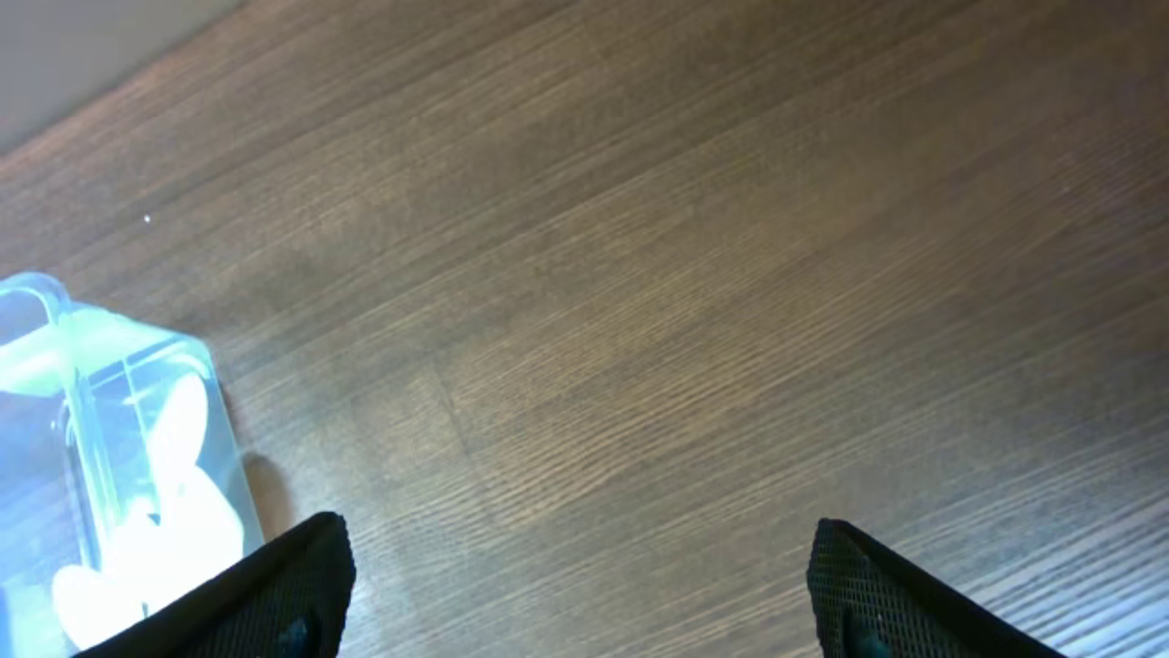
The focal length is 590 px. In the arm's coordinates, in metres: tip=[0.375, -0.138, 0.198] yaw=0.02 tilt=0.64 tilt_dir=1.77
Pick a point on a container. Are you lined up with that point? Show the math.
Container: at (139, 518)
Where the gripper would land if lowered vertically: (634, 477)
Offset right in the image ≈ -0.276 m
Offset up in the image ≈ -0.027 m
Image right, in the arm's axes = (cos(yaw), sin(yaw)) = (cos(0.02), sin(0.02)) = (1.000, 0.020)
Image up, in the arm's axes = (-sin(yaw), cos(yaw)) = (-0.020, 1.000)
Move = offset right · image right + offset up · image up = -0.276 · (1.000, 0.020) + (-0.027) · (-0.020, 1.000) = (-0.275, -0.033) m
Goal = tip + move = (0.375, -0.138) + (-0.275, -0.033) = (0.100, -0.171) m
Length of the move = √((-0.275)² + (-0.033)²) = 0.277 m
Lined up (within 0.02 m)? 0.277 ≥ 0.02, so no
